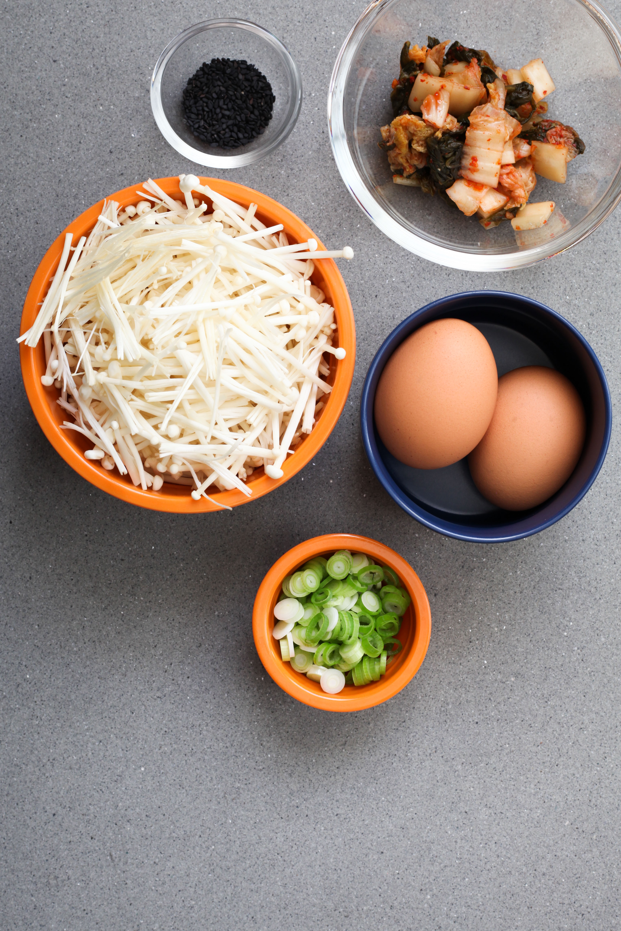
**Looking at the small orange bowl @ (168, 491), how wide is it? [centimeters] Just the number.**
12.0

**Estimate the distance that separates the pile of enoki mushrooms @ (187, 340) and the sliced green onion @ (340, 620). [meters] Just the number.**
0.125

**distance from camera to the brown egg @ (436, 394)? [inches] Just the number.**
11.2

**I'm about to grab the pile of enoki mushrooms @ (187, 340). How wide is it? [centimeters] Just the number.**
11.4

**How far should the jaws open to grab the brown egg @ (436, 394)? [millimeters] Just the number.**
41

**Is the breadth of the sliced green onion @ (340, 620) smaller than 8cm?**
yes

